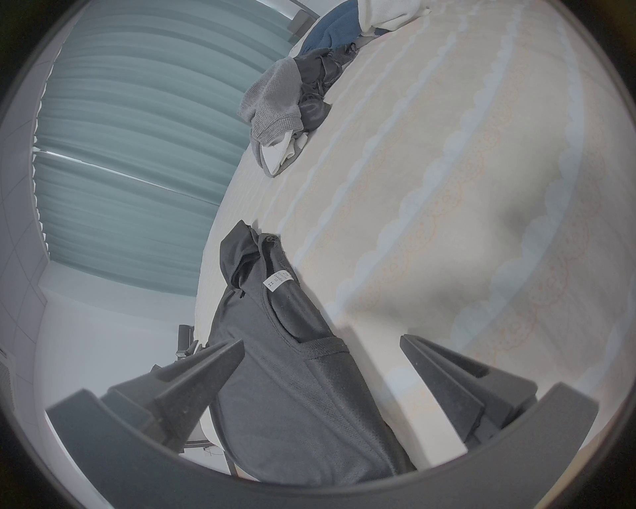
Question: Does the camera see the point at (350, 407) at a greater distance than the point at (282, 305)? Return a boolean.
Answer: False

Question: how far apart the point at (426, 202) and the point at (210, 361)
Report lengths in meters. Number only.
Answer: 0.151

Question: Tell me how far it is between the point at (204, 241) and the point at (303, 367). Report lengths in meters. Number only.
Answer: 2.021

